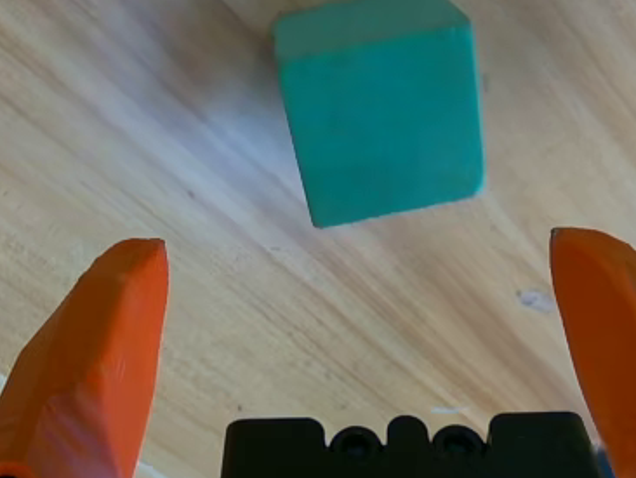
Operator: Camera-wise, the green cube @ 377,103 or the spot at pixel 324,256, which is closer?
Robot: green cube @ 377,103
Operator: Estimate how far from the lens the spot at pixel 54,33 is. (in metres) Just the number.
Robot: 0.169
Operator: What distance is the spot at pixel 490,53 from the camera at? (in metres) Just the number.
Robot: 0.179
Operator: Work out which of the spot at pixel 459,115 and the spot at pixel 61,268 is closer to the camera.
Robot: spot at pixel 459,115
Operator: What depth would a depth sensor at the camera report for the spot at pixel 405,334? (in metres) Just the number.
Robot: 0.226
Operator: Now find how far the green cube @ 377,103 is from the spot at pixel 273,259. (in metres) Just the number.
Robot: 0.080
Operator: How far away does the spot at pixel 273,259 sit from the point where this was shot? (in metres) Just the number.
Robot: 0.208
